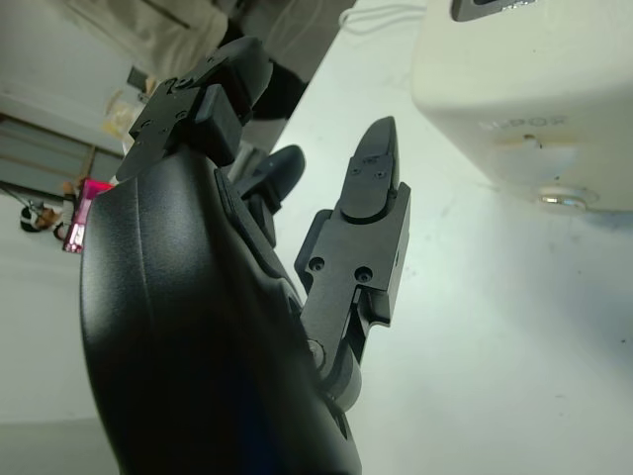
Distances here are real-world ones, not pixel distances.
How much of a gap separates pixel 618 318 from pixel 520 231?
3.22 inches

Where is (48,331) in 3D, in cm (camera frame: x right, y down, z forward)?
(-169.1, 65.5, 188.2)

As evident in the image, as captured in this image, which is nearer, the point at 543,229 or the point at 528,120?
the point at 528,120

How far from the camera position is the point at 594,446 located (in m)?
0.174

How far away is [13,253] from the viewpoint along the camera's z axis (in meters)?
2.032

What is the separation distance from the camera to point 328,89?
0.462 metres

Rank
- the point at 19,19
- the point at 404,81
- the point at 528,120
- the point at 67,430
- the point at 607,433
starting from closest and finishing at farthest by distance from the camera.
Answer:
the point at 528,120
the point at 607,433
the point at 404,81
the point at 67,430
the point at 19,19

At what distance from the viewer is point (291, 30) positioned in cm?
208.0

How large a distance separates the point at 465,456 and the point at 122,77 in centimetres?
377.9

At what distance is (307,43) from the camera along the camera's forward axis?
6.227 feet

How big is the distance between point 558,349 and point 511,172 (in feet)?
0.423

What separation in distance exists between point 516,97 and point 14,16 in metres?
3.909

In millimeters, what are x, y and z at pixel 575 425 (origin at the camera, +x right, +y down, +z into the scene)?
(173, 126, 184)

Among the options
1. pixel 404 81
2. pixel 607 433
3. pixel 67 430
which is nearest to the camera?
pixel 607 433

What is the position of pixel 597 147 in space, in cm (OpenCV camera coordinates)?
(13.0, -3.7, 12.9)

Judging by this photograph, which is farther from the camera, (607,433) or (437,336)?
(437,336)

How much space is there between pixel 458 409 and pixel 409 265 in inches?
4.85

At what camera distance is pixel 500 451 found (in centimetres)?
20.7

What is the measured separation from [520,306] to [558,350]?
0.036 m

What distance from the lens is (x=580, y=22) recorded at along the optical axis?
0.106 metres

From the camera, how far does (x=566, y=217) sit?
0.710ft

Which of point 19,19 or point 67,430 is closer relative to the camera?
point 67,430

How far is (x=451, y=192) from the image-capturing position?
0.281 meters
